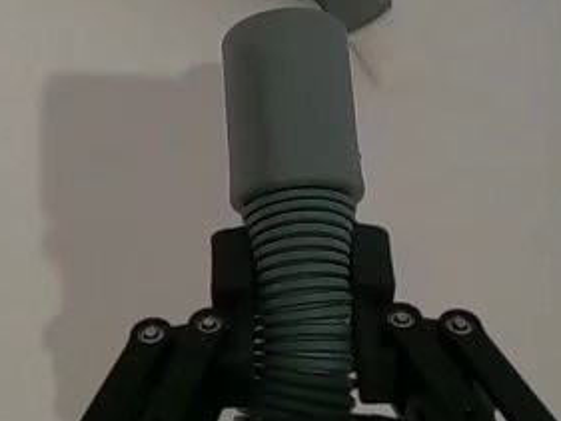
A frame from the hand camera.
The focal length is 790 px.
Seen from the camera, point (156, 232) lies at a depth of 10.0 in.
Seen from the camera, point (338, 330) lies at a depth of 6.2 in.
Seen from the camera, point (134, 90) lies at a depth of 10.0 in.
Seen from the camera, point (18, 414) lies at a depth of 8.4 in.
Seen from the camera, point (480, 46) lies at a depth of 16.0 in.
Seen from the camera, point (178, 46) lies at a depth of 10.5 in.
